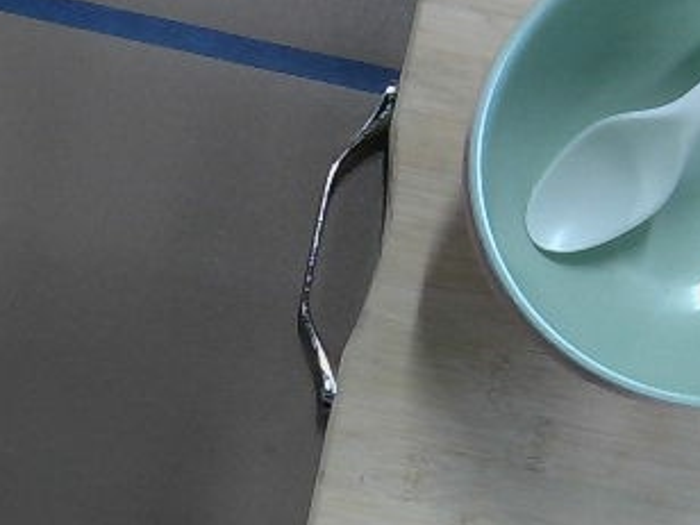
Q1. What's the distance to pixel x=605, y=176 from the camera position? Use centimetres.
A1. 33.5

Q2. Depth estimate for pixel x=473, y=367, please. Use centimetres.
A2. 36.0

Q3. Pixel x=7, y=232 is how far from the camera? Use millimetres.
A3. 372

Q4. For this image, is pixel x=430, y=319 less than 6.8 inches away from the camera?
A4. No.

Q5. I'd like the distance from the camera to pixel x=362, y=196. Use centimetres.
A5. 37.8

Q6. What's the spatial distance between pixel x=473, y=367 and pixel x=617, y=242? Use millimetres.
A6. 62

